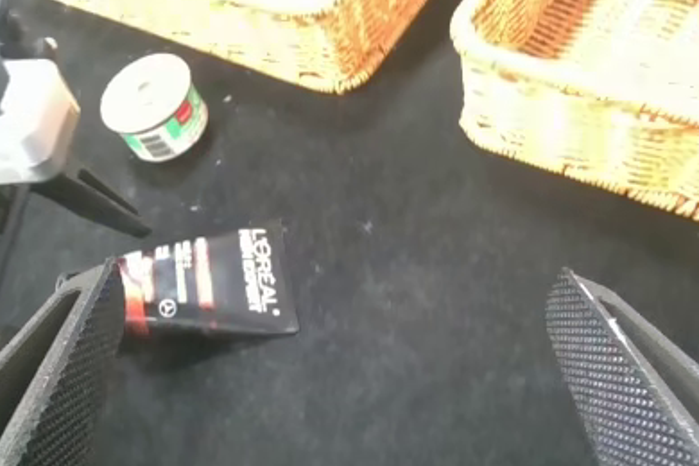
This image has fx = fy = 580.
Question: Check whether the width of the small green-and-white roll near (156, 108) is under 5 centimetres. True or false?
Answer: False

